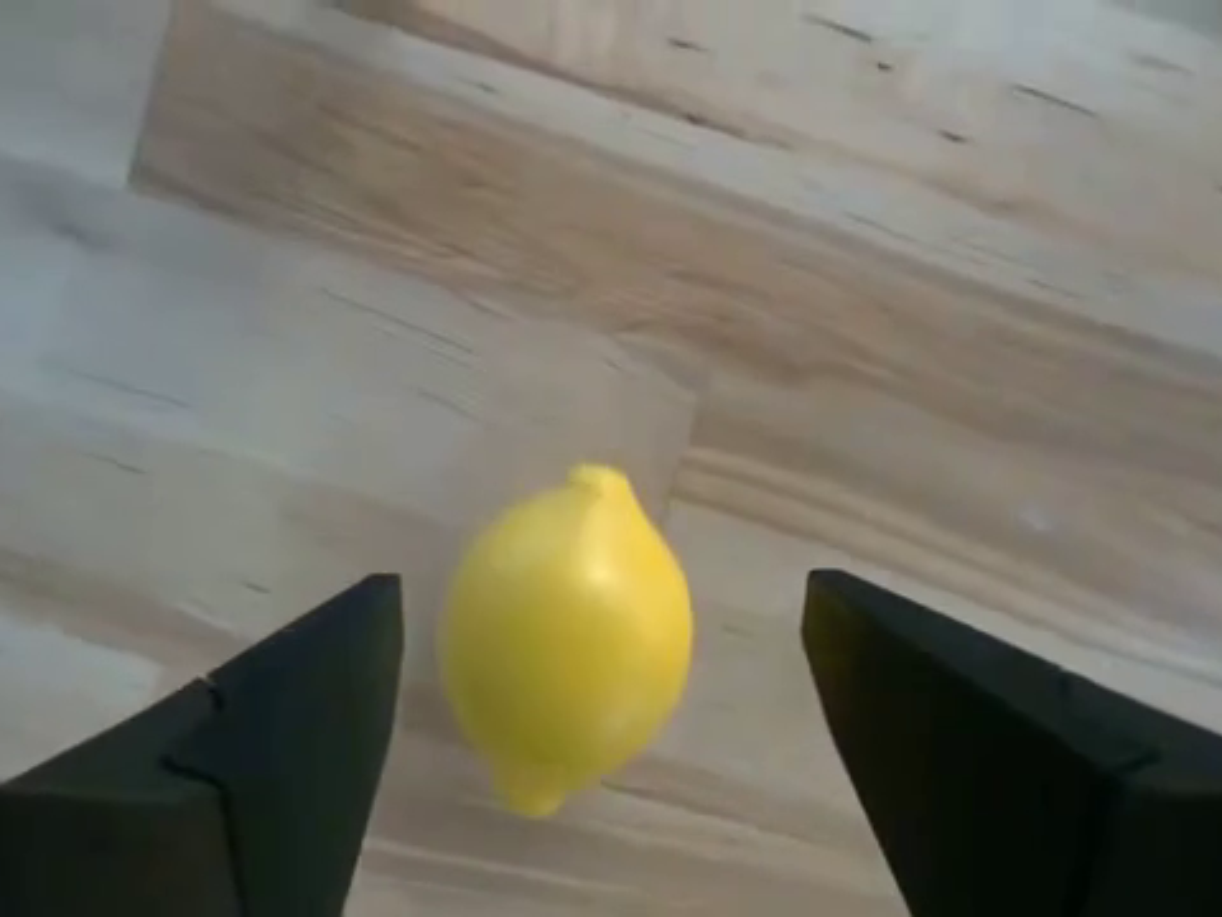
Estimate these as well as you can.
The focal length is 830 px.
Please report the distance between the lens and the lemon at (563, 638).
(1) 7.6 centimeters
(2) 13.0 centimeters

2

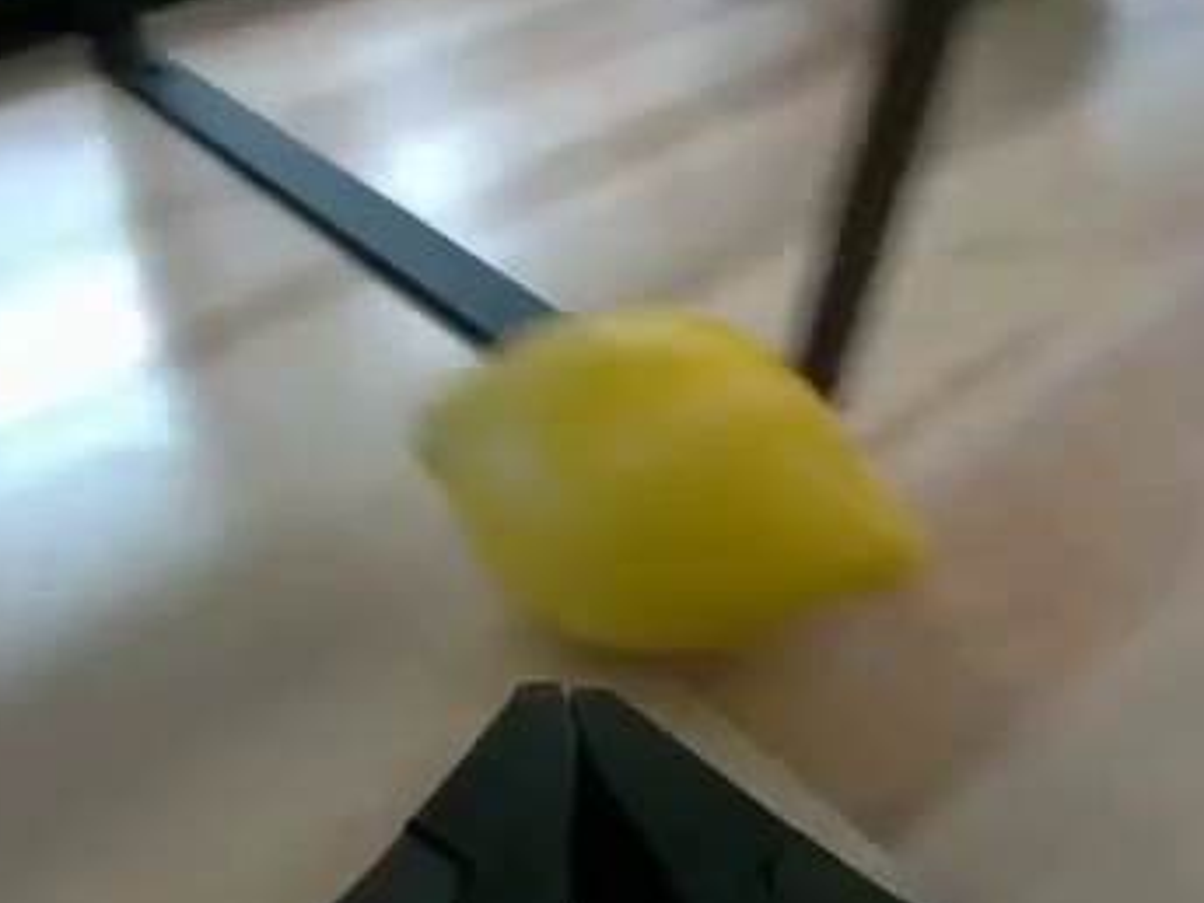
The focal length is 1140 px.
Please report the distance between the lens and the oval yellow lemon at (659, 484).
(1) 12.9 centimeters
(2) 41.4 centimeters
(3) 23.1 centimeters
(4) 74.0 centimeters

1

